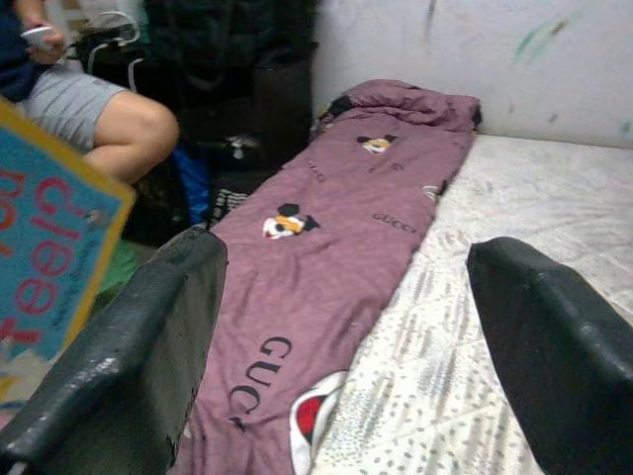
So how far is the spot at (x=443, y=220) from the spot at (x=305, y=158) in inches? 16.8 inches
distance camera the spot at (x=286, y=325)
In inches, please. 23.9 inches
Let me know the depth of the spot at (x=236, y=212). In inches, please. 36.1 inches
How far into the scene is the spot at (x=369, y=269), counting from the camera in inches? 27.8 inches
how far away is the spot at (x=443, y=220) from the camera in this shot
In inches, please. 34.2 inches
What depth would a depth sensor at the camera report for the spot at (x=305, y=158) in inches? 43.6 inches
